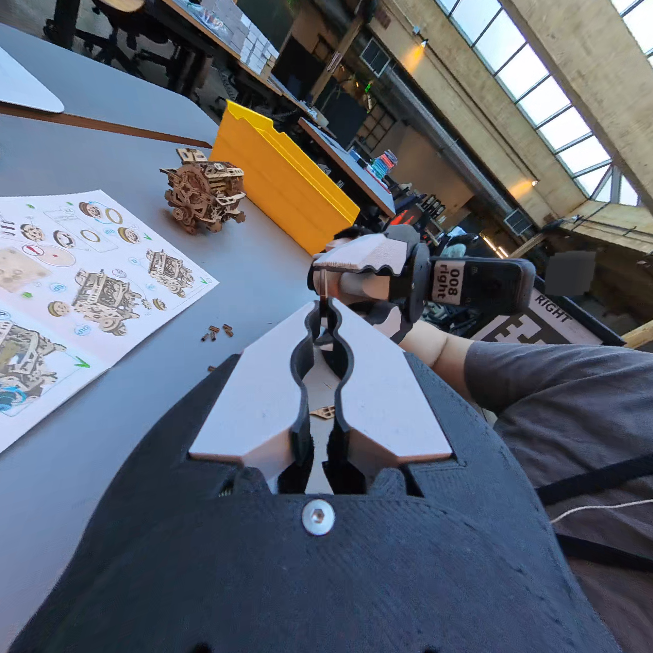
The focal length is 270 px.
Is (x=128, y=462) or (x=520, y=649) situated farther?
(x=128, y=462)

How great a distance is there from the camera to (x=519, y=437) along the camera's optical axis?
327 mm

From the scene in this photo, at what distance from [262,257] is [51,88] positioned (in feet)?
0.995

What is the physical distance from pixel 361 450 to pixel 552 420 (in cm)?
35.6

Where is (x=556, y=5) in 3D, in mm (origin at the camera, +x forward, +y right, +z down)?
(2742, 2299, -3215)

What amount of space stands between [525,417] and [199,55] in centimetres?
351.2

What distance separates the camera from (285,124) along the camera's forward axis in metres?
4.236

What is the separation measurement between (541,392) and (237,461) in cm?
40.5

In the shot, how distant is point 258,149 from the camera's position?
0.461 m

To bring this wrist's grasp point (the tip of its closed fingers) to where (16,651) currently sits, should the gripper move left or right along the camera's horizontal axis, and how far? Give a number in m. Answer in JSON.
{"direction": "left", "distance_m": 0.044}

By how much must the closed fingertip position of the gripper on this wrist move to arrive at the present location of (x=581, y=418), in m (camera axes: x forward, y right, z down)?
(0.139, 0.273, 0.112)

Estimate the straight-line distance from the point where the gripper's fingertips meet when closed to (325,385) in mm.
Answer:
192

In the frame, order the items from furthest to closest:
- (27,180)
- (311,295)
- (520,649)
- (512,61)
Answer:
(512,61) → (311,295) → (27,180) → (520,649)

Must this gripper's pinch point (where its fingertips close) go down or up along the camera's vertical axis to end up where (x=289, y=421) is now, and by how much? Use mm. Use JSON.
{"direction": "down", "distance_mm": 39}

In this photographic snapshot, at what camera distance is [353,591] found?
0.042 metres

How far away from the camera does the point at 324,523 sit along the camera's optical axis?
0.052 metres

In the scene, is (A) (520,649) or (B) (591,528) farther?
(B) (591,528)

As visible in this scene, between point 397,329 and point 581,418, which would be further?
point 581,418

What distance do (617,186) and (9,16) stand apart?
7.988 meters

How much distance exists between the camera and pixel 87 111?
0.344 metres

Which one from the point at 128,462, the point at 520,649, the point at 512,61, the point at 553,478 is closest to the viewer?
the point at 520,649

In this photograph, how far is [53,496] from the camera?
0.131 meters

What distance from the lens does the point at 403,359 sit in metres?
0.093

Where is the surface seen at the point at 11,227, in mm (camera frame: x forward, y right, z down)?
(190, -218, -69)

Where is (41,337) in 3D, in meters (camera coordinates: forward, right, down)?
(0.163, -0.170, 0.007)

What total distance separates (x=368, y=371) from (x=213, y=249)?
1.045ft

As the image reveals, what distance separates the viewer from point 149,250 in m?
0.269
